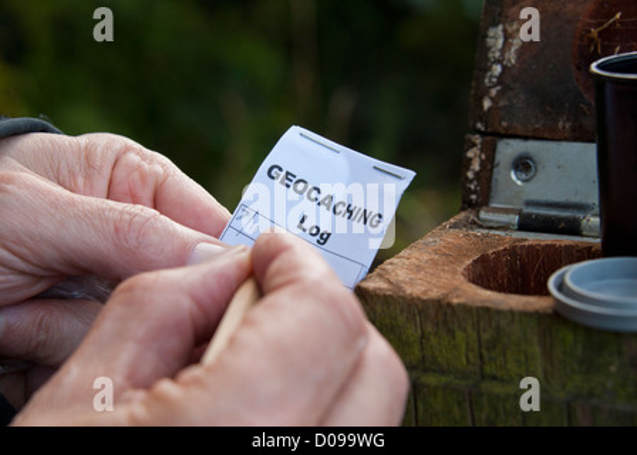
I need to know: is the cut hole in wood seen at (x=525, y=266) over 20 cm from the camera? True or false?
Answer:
True
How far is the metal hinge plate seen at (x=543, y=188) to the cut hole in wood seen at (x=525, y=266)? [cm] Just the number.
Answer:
4.9
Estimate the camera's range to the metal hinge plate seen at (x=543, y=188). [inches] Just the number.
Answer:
14.5
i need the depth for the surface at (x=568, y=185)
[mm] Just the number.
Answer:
366
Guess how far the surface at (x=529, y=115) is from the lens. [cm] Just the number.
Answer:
37.4
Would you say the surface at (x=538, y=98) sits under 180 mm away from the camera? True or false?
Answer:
False
